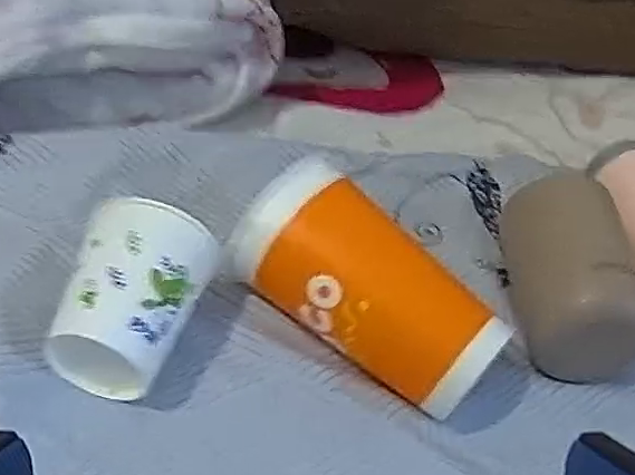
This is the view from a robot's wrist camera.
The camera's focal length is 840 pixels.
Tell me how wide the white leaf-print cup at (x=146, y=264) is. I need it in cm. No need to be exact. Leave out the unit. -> 6
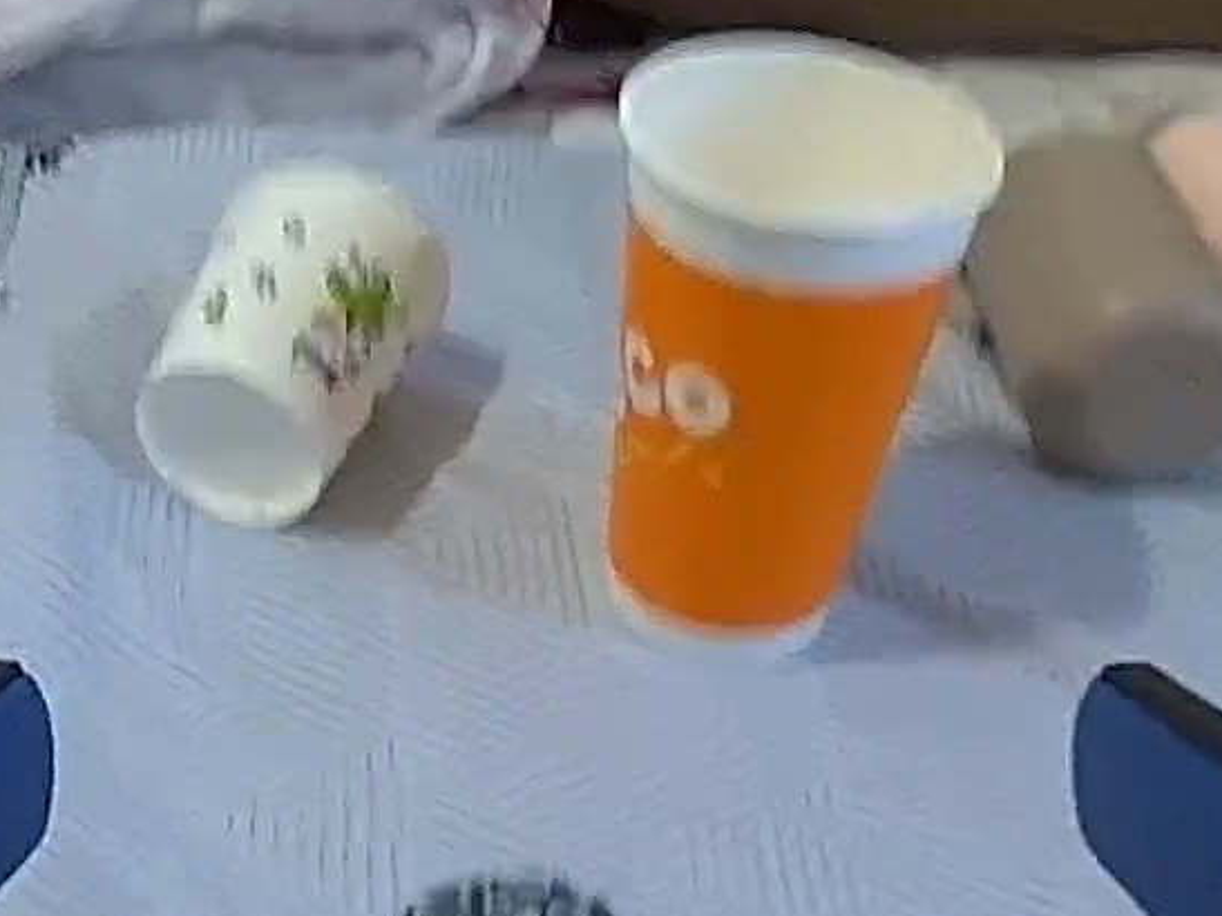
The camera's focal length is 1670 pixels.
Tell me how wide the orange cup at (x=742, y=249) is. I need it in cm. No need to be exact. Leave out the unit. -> 7
